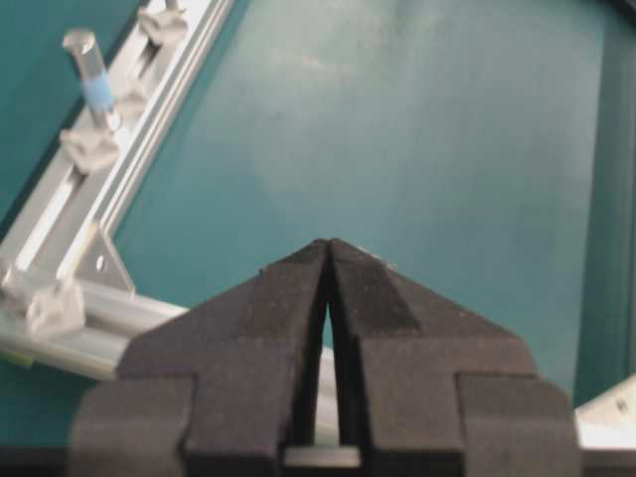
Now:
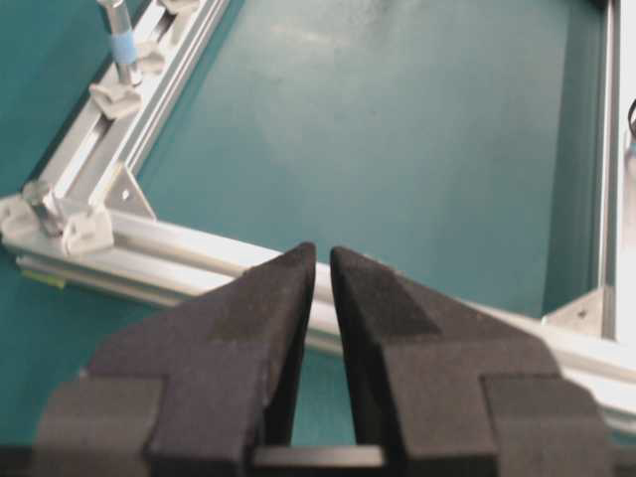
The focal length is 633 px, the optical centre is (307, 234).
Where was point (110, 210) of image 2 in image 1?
[82, 282]
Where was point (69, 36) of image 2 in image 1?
[45, 65]
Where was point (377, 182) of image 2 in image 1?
[387, 237]
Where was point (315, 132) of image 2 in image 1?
[318, 178]
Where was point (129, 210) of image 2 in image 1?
[104, 281]
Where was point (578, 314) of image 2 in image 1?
[617, 406]
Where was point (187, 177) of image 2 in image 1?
[173, 233]
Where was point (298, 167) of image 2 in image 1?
[298, 220]
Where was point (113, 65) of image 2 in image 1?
[87, 108]
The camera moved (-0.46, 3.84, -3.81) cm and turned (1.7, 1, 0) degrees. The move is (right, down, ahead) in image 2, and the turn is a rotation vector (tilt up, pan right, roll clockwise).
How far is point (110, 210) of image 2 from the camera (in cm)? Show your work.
Same point in image 1: (82, 282)
Lens distortion: small
Without the rotation = (82, 282) rotated by (-1.7, -1, 0) degrees = (69, 301)
Parallax in y = 301 - 210 = 91 px
Pixels from centre = 301 - 234 = 67 px
Depth = (focal length × move down - pixels from centre × move ahead) / parallax = (633 × 3.84 - 67 × (-3.81)) / 91 = (2430.72 - (-255.27)) / 91 = 2685.99 / 91 = 29.5 cm
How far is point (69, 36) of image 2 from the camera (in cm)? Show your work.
Same point in image 1: (45, 65)
Lens distortion: small
Without the rotation = (45, 65) rotated by (-1.7, -1, 0) degrees = (34, 84)
Parallax in y = 84 - 36 = 48 px
Pixels from centre = 84 - 234 = -150 px
Depth = (focal length × move down - pixels from centre × move ahead) / parallax = (633 × 3.84 - (-150) × (-3.81)) / 48 = (2430.72 - 571.5) / 48 = 1859.22 / 48 = 38.7 cm
